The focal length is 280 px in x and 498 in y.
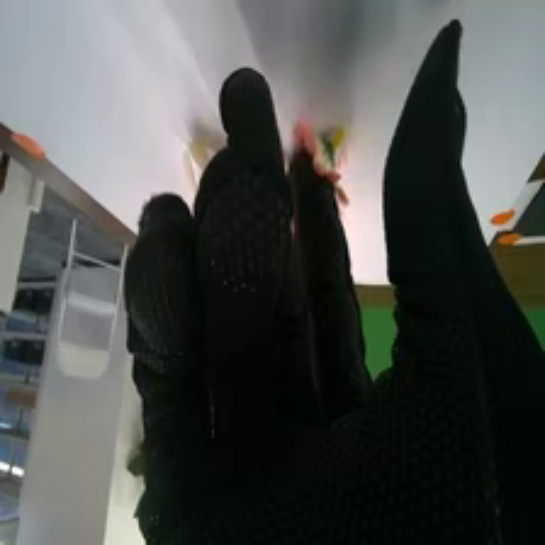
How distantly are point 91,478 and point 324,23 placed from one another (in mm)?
3103

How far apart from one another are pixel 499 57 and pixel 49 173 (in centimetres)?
27.5

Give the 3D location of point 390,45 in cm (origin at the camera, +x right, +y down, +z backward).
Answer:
(4.6, -5.1, -11.0)

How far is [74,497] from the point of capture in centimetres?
246.0

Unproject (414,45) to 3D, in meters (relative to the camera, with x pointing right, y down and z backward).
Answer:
(0.055, -0.050, -0.108)

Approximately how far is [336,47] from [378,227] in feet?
0.375

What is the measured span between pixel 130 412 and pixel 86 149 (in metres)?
2.920

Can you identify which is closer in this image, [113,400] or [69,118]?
[69,118]

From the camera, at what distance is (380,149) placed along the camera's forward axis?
150 millimetres

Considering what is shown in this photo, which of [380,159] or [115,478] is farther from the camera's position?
[115,478]

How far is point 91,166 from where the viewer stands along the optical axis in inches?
7.47

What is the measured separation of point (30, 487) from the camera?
8.423 ft

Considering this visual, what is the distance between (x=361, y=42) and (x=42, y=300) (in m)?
4.362

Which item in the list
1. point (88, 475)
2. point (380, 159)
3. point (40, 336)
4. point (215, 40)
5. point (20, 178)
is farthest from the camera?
point (40, 336)

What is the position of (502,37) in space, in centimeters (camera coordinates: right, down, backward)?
(8.6, -4.9, -10.3)

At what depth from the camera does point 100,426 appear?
8.330ft

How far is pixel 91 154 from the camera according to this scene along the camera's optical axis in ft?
0.591

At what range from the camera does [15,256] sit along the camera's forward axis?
1.669m

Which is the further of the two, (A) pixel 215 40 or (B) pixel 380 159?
(B) pixel 380 159

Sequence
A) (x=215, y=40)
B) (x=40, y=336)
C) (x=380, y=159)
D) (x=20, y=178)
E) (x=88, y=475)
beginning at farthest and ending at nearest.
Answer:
(x=40, y=336) → (x=88, y=475) → (x=20, y=178) → (x=380, y=159) → (x=215, y=40)

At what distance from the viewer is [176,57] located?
0.405 feet

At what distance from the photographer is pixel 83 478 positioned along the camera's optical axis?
8.122 feet

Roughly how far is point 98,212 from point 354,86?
8.65 inches
